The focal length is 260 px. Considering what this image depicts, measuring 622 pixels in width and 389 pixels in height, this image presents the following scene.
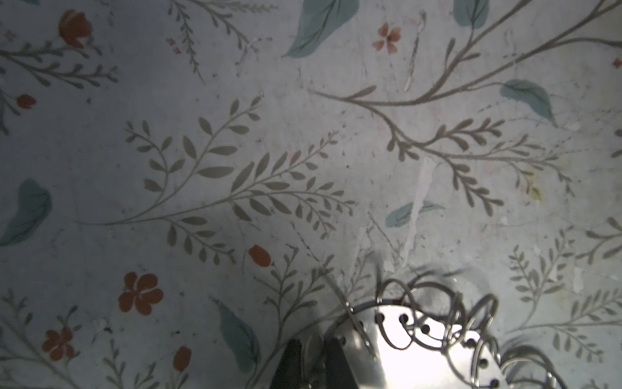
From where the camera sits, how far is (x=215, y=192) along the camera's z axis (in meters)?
0.099

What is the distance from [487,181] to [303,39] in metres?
0.090

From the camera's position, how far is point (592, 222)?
0.350 feet

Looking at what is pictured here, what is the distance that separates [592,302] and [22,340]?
0.762 feet

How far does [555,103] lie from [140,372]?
0.194 meters

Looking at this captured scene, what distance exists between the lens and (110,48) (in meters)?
0.097

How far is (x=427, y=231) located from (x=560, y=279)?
0.203ft

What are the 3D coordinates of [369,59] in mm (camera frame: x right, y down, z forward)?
(23, -48, 101)

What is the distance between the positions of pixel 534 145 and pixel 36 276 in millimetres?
201

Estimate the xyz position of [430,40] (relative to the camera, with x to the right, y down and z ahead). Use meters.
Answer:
(0.047, -0.056, 0.102)

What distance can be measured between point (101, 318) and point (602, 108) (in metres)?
0.215

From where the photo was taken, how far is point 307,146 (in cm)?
10.1

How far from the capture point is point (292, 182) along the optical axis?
100 mm

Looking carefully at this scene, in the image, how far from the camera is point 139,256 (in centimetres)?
9.8

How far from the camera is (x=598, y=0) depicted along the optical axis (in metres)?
0.105

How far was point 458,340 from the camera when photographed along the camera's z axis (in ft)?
0.343

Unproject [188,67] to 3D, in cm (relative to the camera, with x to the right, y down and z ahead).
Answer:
(-4.6, -4.4, 9.8)

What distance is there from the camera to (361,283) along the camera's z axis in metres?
0.102
